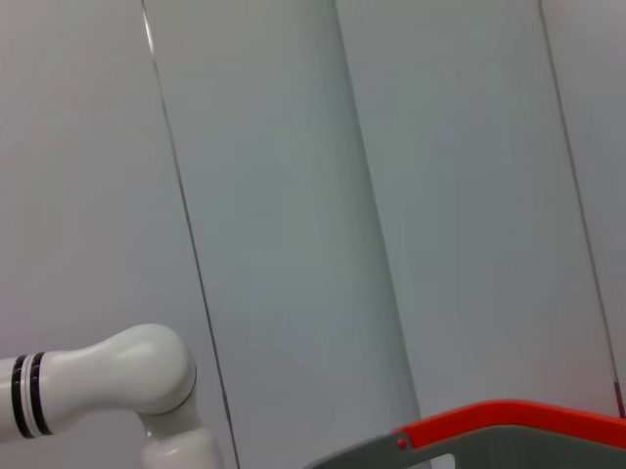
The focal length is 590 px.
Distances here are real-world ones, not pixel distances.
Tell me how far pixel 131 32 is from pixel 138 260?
30.1cm

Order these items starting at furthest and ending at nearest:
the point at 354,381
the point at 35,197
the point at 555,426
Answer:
1. the point at 354,381
2. the point at 35,197
3. the point at 555,426

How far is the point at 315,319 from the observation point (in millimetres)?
875

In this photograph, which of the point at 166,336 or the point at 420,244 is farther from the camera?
the point at 420,244

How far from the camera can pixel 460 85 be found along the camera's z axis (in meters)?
0.669

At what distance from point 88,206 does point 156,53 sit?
223mm

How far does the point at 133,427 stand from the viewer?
79.9 cm

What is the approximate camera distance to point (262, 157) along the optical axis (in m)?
0.842

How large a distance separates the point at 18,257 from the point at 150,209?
0.560 ft

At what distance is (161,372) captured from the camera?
45.8 cm

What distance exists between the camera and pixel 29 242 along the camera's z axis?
2.488 feet

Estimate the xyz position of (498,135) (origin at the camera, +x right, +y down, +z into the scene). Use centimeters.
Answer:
(18.9, -10.9, 62.9)

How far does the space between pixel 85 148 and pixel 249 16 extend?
288mm

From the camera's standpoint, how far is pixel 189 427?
49.5cm

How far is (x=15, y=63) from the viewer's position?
74.8 cm

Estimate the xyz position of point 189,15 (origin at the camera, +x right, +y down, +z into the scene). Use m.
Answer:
(-0.175, -0.302, 0.806)

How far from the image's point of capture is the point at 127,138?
0.789 meters

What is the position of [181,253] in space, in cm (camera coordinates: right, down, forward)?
(-18.9, 2.1, 81.3)

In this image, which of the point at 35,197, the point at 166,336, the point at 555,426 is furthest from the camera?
the point at 35,197

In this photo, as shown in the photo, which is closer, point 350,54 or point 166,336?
point 166,336

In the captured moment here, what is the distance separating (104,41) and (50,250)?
280 mm

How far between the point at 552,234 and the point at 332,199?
36.4cm
